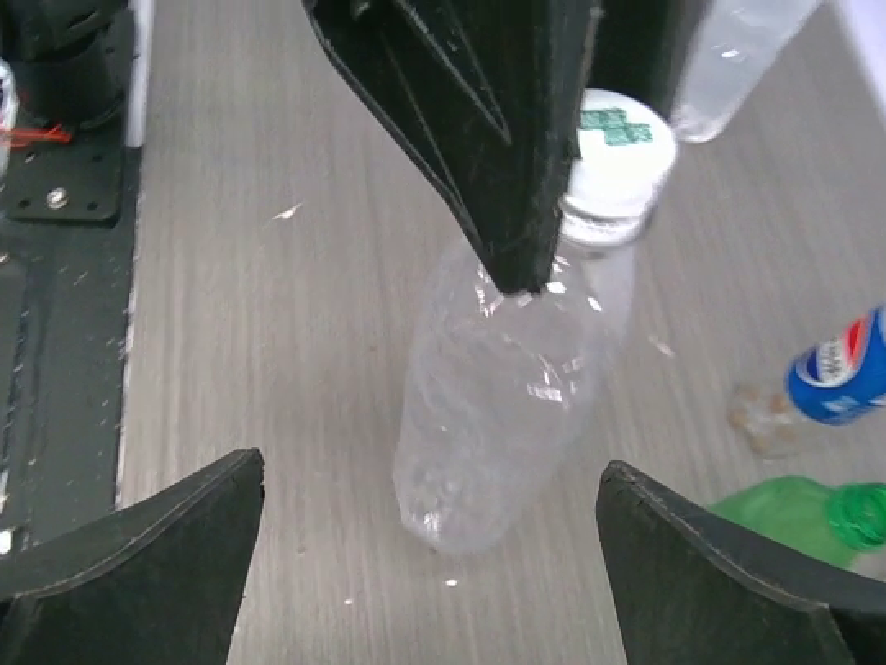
Q: Could you tell me how far to the left or right the blue label is from the fingers? (Unit: centimeters)
A: Right 24 cm.
Q: Which of the cap at column 626, row 146 and the bottle at column 831, row 524 has the smaller distance to the fingertips?
A: The cap.
